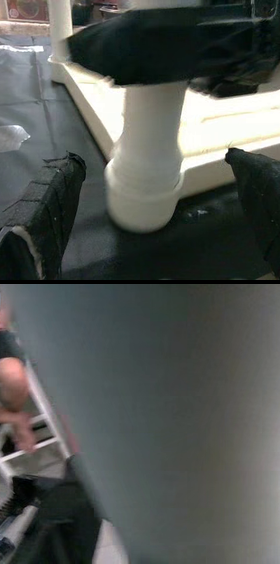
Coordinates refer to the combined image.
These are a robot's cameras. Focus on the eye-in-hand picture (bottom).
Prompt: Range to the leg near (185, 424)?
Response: That's 0.045 meters.

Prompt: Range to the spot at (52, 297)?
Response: That's 0.039 meters.

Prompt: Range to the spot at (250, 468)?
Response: That's 0.049 meters.

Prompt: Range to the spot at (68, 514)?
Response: That's 0.065 meters.

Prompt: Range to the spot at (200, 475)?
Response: That's 0.050 meters.

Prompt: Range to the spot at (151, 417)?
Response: That's 0.045 meters.

